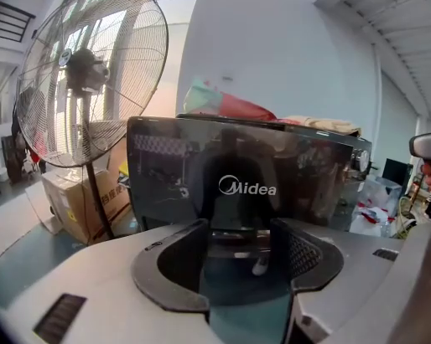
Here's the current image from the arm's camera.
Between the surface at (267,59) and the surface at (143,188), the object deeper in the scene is the surface at (267,59).
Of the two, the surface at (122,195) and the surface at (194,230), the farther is the surface at (122,195).
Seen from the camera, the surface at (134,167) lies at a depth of 9.1 centimeters.
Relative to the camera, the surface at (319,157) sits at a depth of 8.0 centimeters.
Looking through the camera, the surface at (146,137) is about 8.4 centimeters away.
